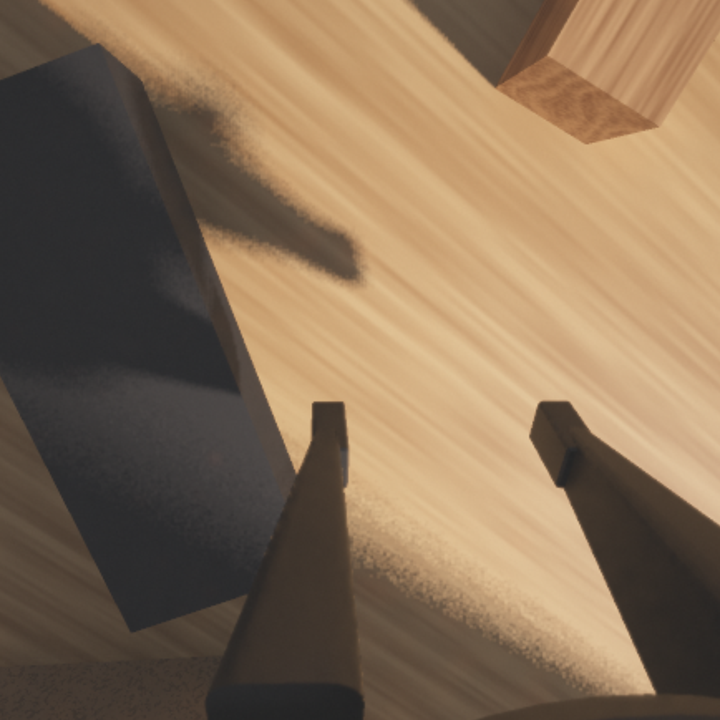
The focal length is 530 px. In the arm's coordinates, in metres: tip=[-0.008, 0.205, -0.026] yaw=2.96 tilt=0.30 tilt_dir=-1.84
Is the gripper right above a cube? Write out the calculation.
Cube: at (617, 37)
Spot straight below the gripper: (403, 370)
Error right in the image ≈ 0.034 m
Error up in the image ≈ 0.077 m
Image right, in the arm's axes = (cos(yaw), sin(yaw)) = (cos(2.96), sin(2.96)) = (-0.984, 0.181)
Image up, in the arm's axes = (-sin(yaw), cos(yaw)) = (-0.181, -0.984)
Move = error right × image right + error up × image up = 0.034 × (-0.984, 0.181) + 0.077 × (-0.181, -0.984) = (-0.047, -0.070) m
Goal = tip + move = (-0.008, 0.205) + (-0.047, -0.070) = (-0.055, 0.135) m
Distance to move = √((-0.047)² + (-0.070)²) = 0.084 m
Lined up (within 0.02 m)? 0.084 ≥ 0.02, so no
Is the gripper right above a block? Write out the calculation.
Block: at (105, 324)
Spot straight below the gripper: (403, 370)
Error right in the image ≈ -0.070 m
Error up in the image ≈ 0.020 m
Image right, in the arm's axes = (cos(yaw), sin(yaw)) = (cos(2.96), sin(2.96)) = (-0.984, 0.181)
Image up, in the arm's axes = (-sin(yaw), cos(yaw)) = (-0.181, -0.984)
Move = error right × image right + error up × image up = -0.070 × (-0.984, 0.181) + 0.020 × (-0.181, -0.984) = (0.065, -0.032) m
Goal = tip + move = (-0.008, 0.205) + (0.065, -0.032) = (0.057, 0.173) m
Distance to move = √(0.065² + (-0.032)²) = 0.072 m
Lined up (within 0.02 m)? 0.072 ≥ 0.02, so no
